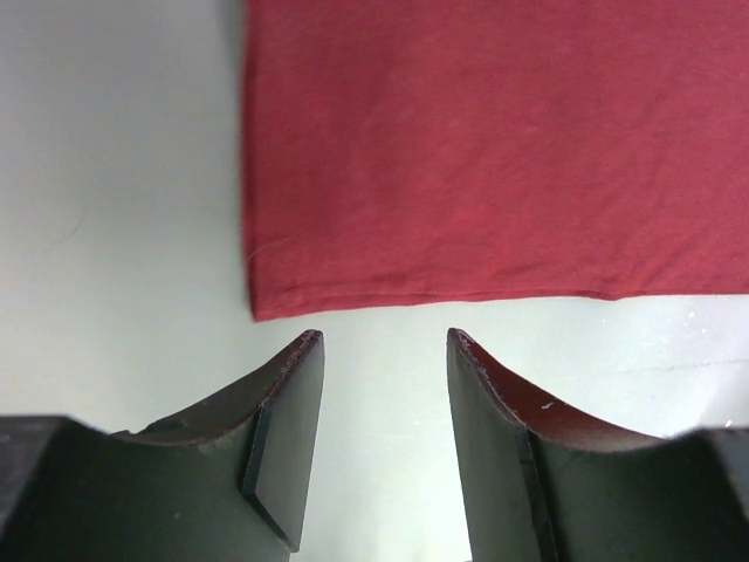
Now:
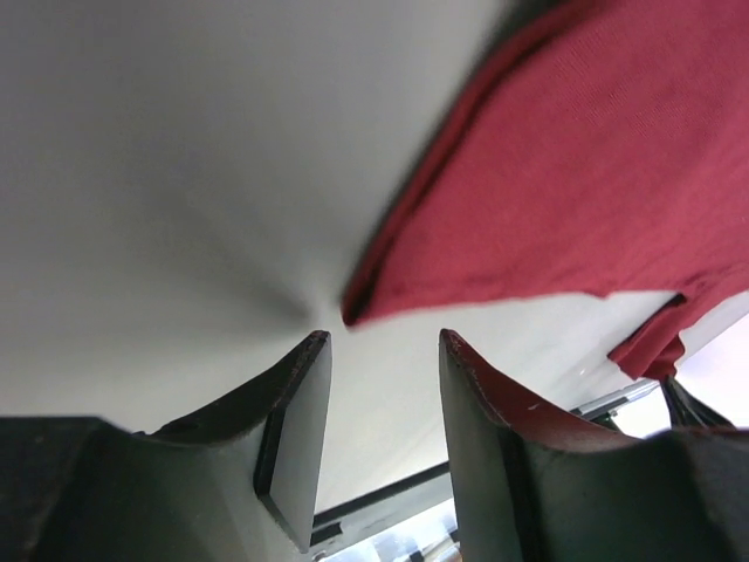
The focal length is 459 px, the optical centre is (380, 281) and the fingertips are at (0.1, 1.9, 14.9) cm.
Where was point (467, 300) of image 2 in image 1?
[387, 300]
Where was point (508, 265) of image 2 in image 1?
[418, 262]
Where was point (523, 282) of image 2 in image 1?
[449, 279]
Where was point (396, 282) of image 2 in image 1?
[284, 282]
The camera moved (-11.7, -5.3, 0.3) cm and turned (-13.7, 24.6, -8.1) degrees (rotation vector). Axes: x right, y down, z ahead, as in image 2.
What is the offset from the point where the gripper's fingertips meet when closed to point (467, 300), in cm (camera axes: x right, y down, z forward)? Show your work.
Match in image 1: (387, 300)
Lens distortion: small
With the camera's turn undone = (387, 300) rotated by (13.7, -24.6, 8.1) degrees = (181, 170)
Shift in x = 181 − 467 = -286 px
Pixels from centre = 181 − 380 = -199 px
Depth = (focal length × move right − pixels from centre × move ahead) / shift = (459 × (-11.7) − (-199) × 0.3) / (-286) = (-5370.3 − (-59.7)) / (-286) = -5310.6 / (-286) = 18.6 cm
Right of the camera = (x − centre x) × depth / focal length = (467 − 380) × 18.6 / 459 = 3.5 cm
Down from the camera = (y − centre y) × depth / focal length = (300 − 281) × 18.6 / 459 = 0.8 cm
From the fingertips = (right, down, depth) − fingertips = (3.5, 0.8, 18.6) − (0.1, 1.9, 14.9) = (3.4, -1.1, 3.7) cm
Between the fingers? no
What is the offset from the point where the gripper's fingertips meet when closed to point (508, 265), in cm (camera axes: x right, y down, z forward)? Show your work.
Match in image 1: (418, 262)
Lens distortion: small
With the camera's turn undone = (418, 262) rotated by (13.7, -24.6, 8.1) degrees = (222, 134)
Shift in x = 222 − 508 = -286 px
Pixels from centre = 222 − 380 = -158 px
Depth = (focal length × move right − pixels from centre × move ahead) / shift = (459 × (-11.7) − (-158) × 0.3) / (-286) = (-5370.3 − (-47.4)) / (-286) = -5322.9 / (-286) = 18.6 cm
Right of the camera = (x − centre x) × depth / focal length = (508 − 380) × 18.6 / 459 = 5.2 cm
Down from the camera = (y − centre y) × depth / focal length = (265 − 281) × 18.6 / 459 = -0.6 cm
From the fingertips = (right, down, depth) − fingertips = (5.2, -0.6, 18.6) − (0.1, 1.9, 14.9) = (5.1, -2.5, 3.7) cm
Between the fingers? no
